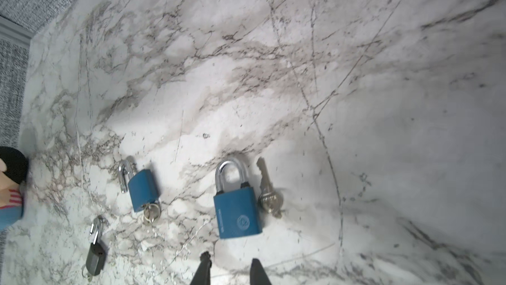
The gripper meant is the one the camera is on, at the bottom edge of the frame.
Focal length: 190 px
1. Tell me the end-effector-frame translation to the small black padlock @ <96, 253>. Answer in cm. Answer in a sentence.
The fingertips will meet the small black padlock @ <96, 253> after a gripper-frame move of 18.0 centimeters left, 12.9 centimeters down and 11.6 centimeters forward.
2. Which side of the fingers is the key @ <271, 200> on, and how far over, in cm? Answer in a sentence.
The left/right displacement of the key @ <271, 200> relative to the tool tip is 3.2 centimeters right.
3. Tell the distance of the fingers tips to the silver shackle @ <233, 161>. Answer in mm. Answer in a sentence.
From the fingertips, the distance to the silver shackle @ <233, 161> comes to 87 millimeters.
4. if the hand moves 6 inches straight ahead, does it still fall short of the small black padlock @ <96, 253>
no
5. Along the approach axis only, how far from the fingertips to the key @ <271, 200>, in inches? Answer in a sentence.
Depth-wise, along the approach, the key @ <271, 200> lies in front of the fingers by 2.3 inches.
